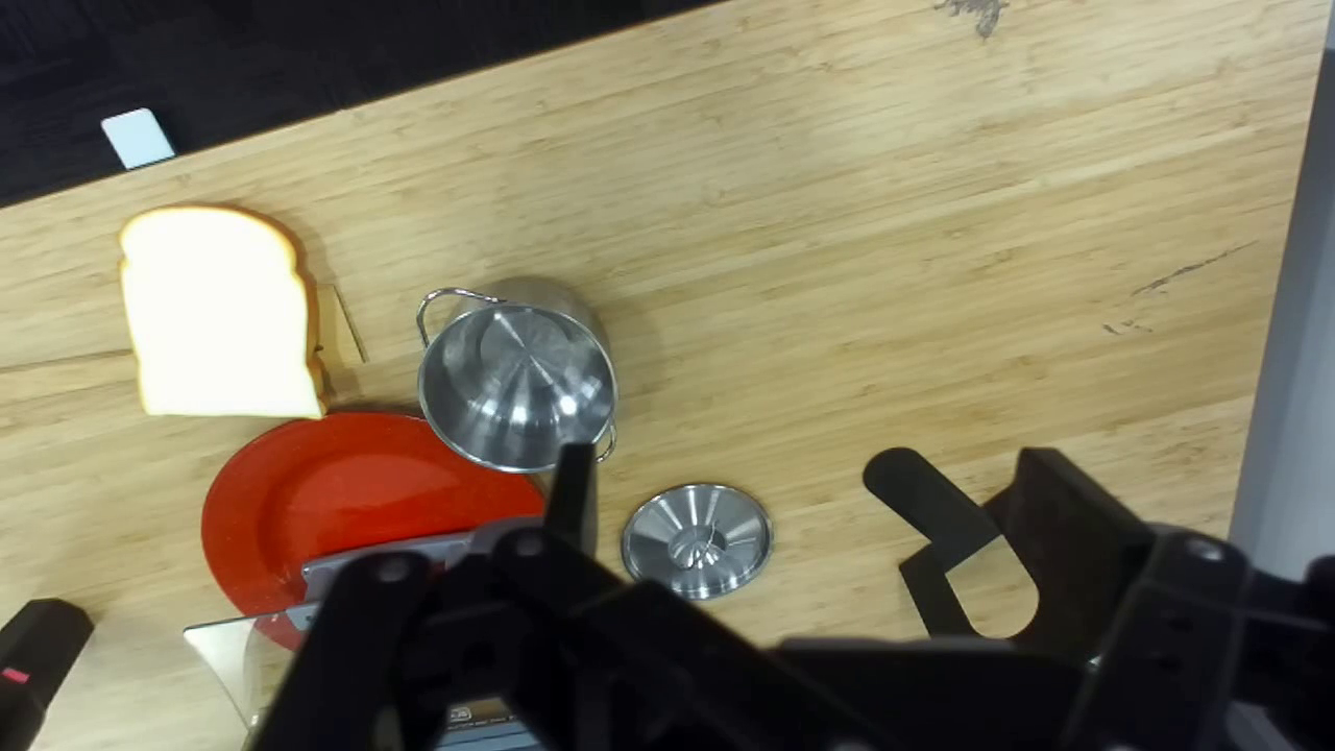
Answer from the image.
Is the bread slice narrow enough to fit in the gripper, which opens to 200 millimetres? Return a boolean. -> true
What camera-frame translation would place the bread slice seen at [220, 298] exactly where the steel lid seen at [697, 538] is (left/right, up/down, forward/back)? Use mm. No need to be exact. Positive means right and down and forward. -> (+297, +177, +146)
